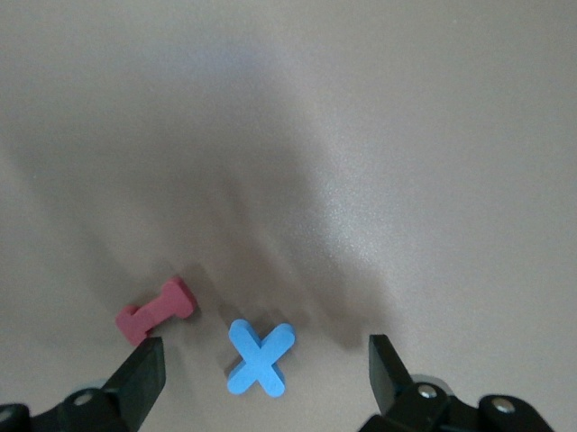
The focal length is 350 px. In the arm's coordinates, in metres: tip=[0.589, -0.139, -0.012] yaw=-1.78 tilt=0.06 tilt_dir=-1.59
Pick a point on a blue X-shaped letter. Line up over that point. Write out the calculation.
Blue X-shaped letter: at (261, 358)
Spot straight below the gripper: (267, 344)
Error right in the picture ~ -0.003 m
Error up in the picture ~ -0.001 m
Picture right, in the arm's axes = (cos(yaw), sin(yaw)) = (cos(-1.78), sin(-1.78)) = (-0.208, -0.978)
Picture up, in the arm's axes = (-sin(yaw), cos(yaw)) = (0.978, -0.208)
Move = error right * picture right + error up * picture up = -0.003 * (-0.208, -0.978) + (-0.001) * (0.978, -0.208) = (0.000, 0.003) m
Goal = tip + move = (0.589, -0.139) + (0.000, 0.003) = (0.589, -0.136) m
Length of the move = sqrt(0.000**2 + 0.003**2) = 0.003 m
Lined up before moving (within 0.02 m)? 0.003 < 0.02, so yes
